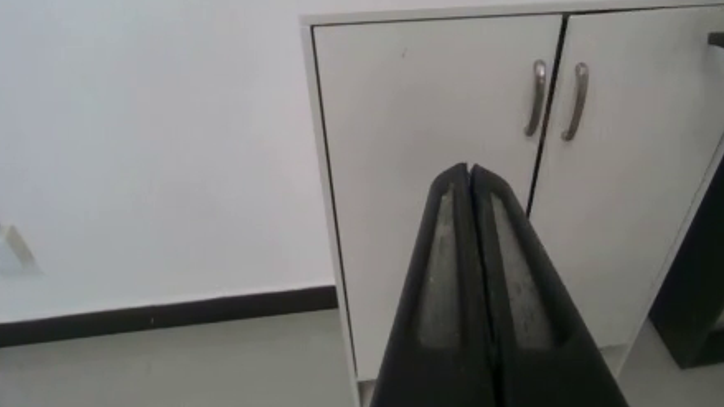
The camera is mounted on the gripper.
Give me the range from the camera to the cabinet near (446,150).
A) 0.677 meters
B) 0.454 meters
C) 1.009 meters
A) 0.677 meters

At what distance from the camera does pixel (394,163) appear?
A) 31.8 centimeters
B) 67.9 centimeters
B) 67.9 centimeters

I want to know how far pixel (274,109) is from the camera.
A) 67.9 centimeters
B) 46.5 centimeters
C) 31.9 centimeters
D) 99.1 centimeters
D) 99.1 centimeters

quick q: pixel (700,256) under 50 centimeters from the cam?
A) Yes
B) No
B) No

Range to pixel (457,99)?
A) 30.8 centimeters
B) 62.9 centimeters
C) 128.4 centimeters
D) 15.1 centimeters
B) 62.9 centimeters

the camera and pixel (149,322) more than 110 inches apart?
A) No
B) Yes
A) No

